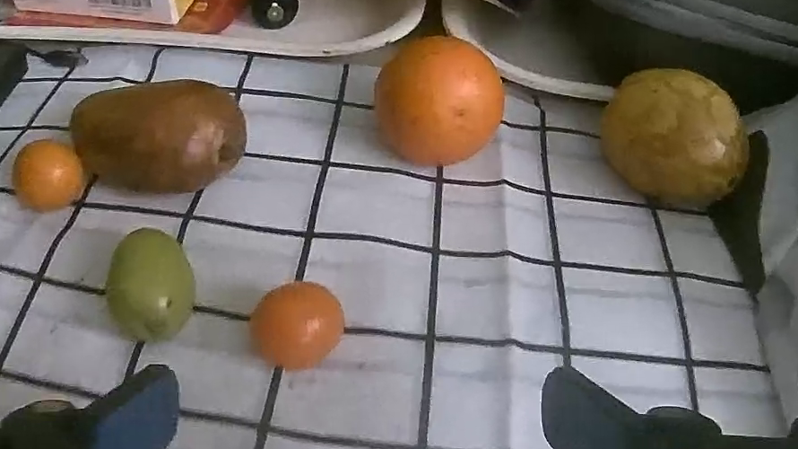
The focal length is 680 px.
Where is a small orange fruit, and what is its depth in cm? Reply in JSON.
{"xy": [299, 323], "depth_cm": 19.8}
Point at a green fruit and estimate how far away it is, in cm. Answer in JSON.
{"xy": [149, 278], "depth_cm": 20.0}
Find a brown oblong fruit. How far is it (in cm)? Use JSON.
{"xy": [159, 136], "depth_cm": 23.7}
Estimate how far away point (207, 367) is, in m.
0.205
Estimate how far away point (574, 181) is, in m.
0.275
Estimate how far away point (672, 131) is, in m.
0.243
